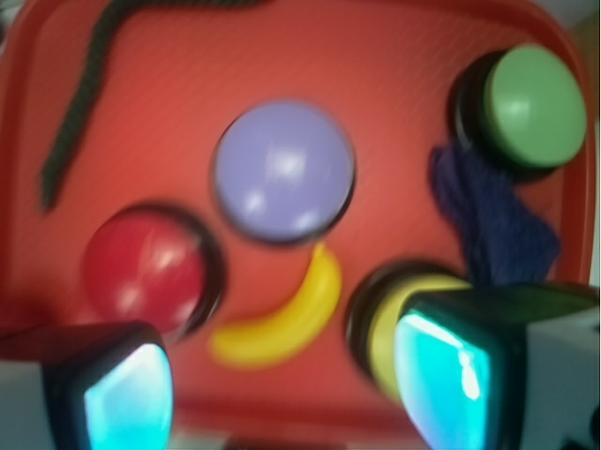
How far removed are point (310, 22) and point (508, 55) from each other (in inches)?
4.77

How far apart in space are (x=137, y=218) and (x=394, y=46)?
0.630ft

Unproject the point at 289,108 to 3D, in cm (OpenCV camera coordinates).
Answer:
(0.2, -6.6, 16.7)

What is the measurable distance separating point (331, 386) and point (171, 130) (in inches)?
7.65

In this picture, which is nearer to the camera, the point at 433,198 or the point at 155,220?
the point at 155,220

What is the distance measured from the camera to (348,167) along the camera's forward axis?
170mm

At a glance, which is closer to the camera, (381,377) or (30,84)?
(381,377)

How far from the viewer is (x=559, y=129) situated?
6.38 inches

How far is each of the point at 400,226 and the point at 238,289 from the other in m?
0.110

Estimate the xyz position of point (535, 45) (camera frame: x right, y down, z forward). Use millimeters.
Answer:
(175, -129, 194)

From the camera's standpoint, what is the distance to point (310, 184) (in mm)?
163

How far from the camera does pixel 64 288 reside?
0.197 metres

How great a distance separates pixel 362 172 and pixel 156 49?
6.17 inches

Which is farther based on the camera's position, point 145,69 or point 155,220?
point 145,69

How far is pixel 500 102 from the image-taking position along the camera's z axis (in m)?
0.163

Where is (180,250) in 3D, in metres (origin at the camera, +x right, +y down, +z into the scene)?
(-0.057, 0.012, 0.168)

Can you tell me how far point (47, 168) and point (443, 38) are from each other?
274 mm

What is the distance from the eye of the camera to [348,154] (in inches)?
6.69

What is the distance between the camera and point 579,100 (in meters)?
0.165

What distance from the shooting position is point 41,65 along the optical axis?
19.6cm

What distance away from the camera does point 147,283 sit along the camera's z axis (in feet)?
0.547
